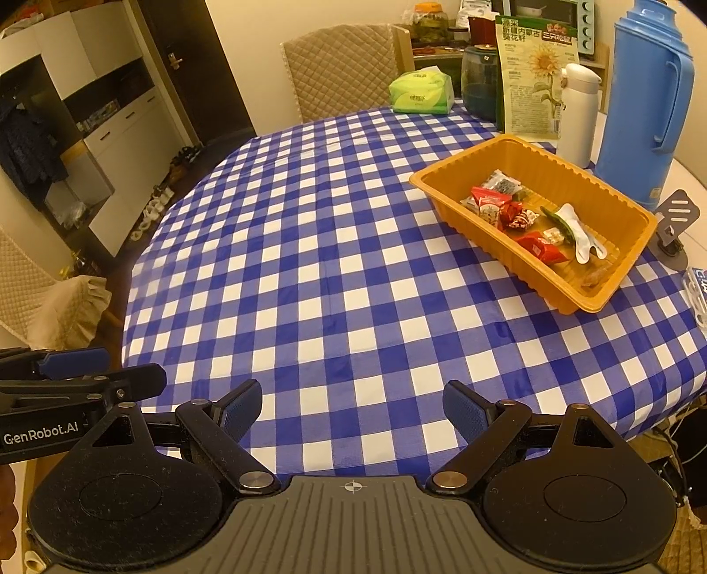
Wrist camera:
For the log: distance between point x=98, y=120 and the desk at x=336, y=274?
287 centimeters

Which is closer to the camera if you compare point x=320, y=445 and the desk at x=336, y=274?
point x=320, y=445

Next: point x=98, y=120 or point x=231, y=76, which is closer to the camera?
point x=98, y=120

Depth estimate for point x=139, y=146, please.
210 centimeters

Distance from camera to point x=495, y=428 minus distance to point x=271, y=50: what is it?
-106 centimeters

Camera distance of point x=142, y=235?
207 centimeters

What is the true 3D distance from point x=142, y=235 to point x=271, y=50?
165 centimeters

